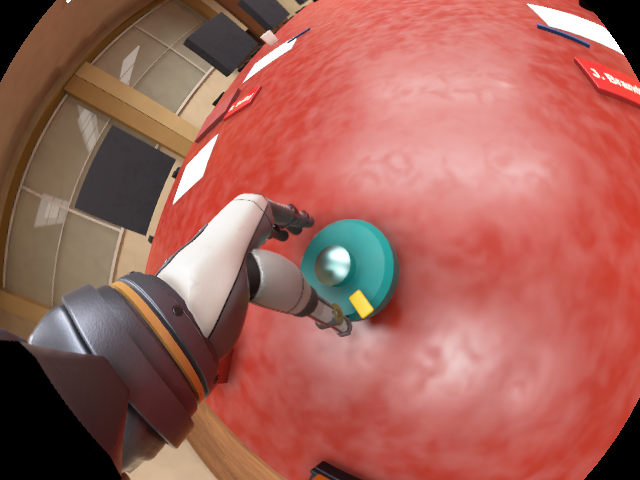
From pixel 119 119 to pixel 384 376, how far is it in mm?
3838

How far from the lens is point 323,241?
21.2cm

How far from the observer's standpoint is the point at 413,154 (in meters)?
0.214

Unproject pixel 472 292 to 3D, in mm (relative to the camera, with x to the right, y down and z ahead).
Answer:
(128, 44, 145)

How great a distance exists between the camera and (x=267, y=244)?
301 mm

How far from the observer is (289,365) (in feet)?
0.722

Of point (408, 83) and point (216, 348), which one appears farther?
point (408, 83)

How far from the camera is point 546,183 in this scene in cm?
11.9

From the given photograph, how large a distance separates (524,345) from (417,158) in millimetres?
214

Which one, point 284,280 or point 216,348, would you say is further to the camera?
point 284,280

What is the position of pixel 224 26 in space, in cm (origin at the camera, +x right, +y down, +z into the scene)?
(-81.7, -182.6, 104.8)

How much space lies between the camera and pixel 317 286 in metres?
0.200

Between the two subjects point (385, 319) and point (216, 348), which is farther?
point (385, 319)

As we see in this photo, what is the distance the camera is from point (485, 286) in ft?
0.457

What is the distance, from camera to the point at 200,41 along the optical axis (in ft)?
3.139

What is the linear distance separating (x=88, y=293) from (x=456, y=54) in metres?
0.471

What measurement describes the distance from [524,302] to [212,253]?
0.219 meters

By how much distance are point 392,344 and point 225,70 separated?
6.551 feet

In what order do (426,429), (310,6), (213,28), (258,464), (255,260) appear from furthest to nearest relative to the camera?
(310,6) > (213,28) > (258,464) > (426,429) > (255,260)

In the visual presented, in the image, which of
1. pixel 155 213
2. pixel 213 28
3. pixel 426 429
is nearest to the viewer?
pixel 426 429

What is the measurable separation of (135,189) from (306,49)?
1169 millimetres

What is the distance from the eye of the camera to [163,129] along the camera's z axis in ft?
7.862

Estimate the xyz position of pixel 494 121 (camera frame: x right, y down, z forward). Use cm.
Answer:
(20.1, -13.6, 16.2)
